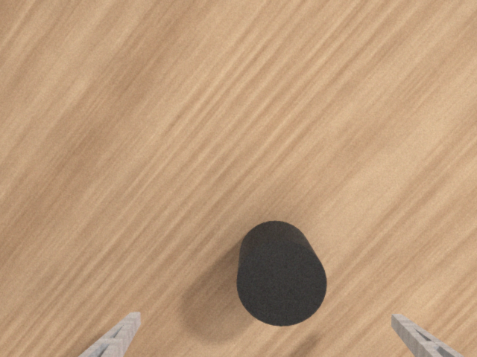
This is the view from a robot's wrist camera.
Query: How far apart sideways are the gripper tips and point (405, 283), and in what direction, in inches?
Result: right: 2.6 in
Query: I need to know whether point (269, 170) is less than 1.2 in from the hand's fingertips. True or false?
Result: false
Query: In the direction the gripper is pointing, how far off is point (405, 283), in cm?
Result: 2.6 cm
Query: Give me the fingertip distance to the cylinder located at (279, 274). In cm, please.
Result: 2.0 cm
